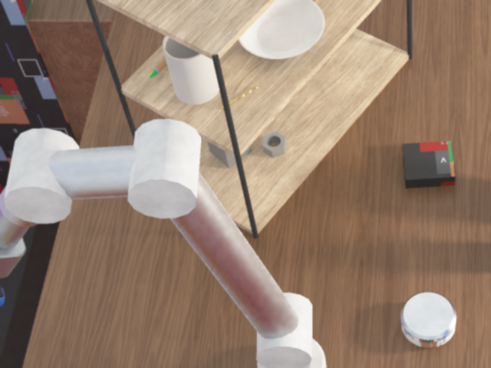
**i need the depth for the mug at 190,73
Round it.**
about 1.7 m

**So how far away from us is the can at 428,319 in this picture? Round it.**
about 1.7 m

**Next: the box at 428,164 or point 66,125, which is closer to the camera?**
the box at 428,164

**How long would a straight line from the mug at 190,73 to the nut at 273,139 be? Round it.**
about 0.3 m

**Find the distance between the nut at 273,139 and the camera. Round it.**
about 2.0 m

